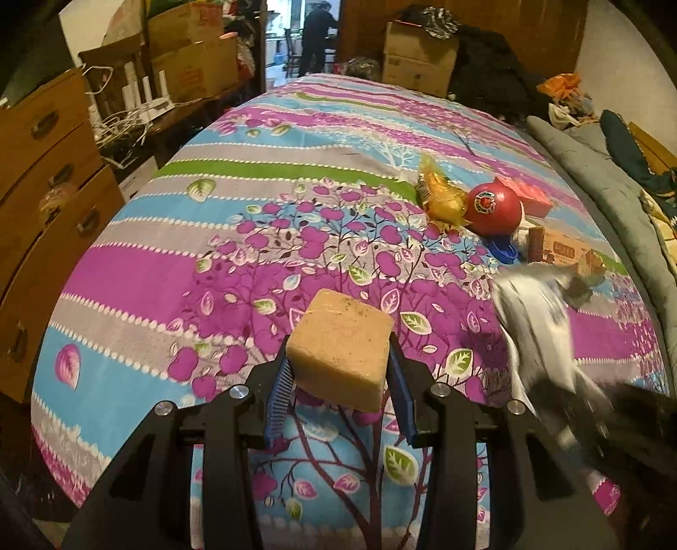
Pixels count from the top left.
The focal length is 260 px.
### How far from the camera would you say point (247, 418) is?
about 6.6 cm

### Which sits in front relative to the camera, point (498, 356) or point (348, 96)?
point (498, 356)

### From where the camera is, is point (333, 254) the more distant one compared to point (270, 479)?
yes

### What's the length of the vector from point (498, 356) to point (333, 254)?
about 17.1 cm

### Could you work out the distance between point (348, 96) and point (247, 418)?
about 82.6 cm

